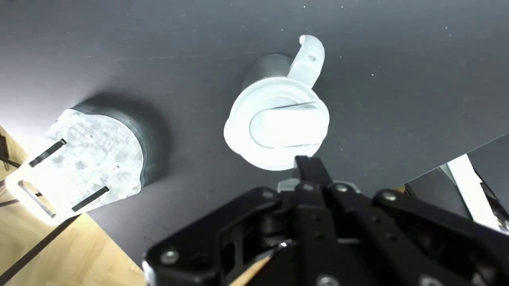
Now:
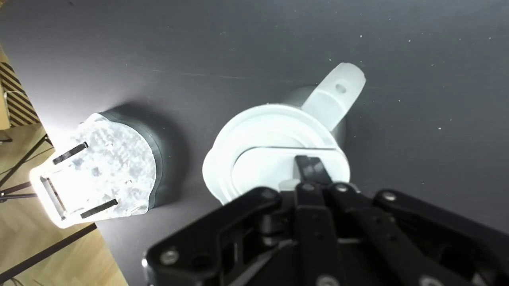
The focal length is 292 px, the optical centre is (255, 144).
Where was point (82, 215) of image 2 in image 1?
[73, 208]
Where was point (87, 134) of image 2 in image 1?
[63, 130]
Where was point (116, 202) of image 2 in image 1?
[107, 189]
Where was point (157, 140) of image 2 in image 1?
[136, 124]
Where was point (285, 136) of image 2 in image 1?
[282, 98]
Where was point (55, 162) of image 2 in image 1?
[32, 164]
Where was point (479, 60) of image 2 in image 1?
[394, 17]
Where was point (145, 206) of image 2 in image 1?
[138, 186]
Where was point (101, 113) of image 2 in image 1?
[74, 107]
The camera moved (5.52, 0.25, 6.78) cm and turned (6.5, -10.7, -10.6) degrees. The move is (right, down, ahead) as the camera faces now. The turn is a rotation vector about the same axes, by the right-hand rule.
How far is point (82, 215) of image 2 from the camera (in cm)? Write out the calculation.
Match in image 1: (73, 208)
Lens distortion: small
Corrected for the turn = (73, 208) rotated by (-6.5, 10.7, 10.6) degrees = (127, 208)
Parallax in x = 127 − 82 = 45 px
Pixels from centre = 127 − 255 = -128 px
Depth = (focal length × move right − pixels from centre × move ahead) ÷ parallax = (292 × 5.52 − (-128) × 6.78) ÷ 45 = (1611.84 − (-867.84)) ÷ 45 = 2479.68 ÷ 45 = 55.1 cm
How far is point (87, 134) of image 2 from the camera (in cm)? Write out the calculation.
Match in image 1: (63, 130)
Lens distortion: small
Corrected for the turn = (63, 130) rotated by (-6.5, 10.7, 10.6) degrees = (136, 136)
Parallax in x = 136 − 87 = 49 px
Pixels from centre = 136 − 255 = -119 px
Depth = (focal length × move right − pixels from centre × move ahead) ÷ parallax = (292 × 5.52 − (-119) × 6.78) ÷ 49 = (1611.84 − (-806.82)) ÷ 49 = 2418.66 ÷ 49 = 49.4 cm
